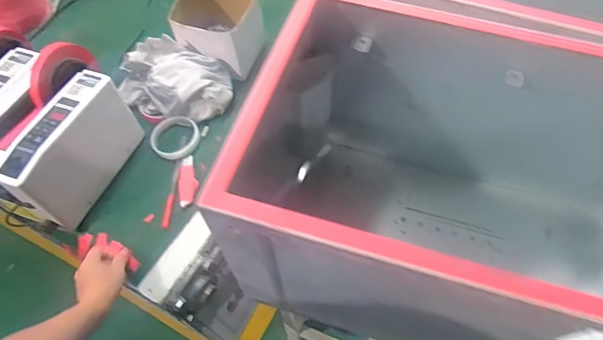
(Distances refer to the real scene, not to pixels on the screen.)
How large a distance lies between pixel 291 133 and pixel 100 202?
36.0 centimetres

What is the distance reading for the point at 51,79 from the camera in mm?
651

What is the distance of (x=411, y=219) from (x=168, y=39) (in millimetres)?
526

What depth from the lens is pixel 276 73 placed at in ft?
1.368

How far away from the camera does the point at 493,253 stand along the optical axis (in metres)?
0.631

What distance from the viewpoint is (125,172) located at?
2.422 ft

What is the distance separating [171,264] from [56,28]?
25.88 inches

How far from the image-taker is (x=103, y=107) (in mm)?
657

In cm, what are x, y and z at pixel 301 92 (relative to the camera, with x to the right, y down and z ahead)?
(0.1, -10.0, 54.0)

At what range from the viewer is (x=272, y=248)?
0.400m

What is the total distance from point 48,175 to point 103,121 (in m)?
0.113

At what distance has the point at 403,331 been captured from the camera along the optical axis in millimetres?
492

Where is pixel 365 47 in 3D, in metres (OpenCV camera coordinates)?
(0.081, -0.154, 0.522)

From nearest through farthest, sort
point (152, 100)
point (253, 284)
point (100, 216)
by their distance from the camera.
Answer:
1. point (253, 284)
2. point (100, 216)
3. point (152, 100)

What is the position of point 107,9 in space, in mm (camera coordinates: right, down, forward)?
(-448, -371, 999)

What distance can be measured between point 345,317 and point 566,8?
2.384 feet

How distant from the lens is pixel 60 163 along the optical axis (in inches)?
24.43

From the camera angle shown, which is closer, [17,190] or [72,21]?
[17,190]

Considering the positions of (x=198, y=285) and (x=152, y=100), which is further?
(x=152, y=100)

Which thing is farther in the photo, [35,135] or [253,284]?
[35,135]

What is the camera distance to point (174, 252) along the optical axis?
0.647 m

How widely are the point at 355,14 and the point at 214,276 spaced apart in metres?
0.445

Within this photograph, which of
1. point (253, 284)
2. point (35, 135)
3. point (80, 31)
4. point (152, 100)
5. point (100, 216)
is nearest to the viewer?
point (253, 284)
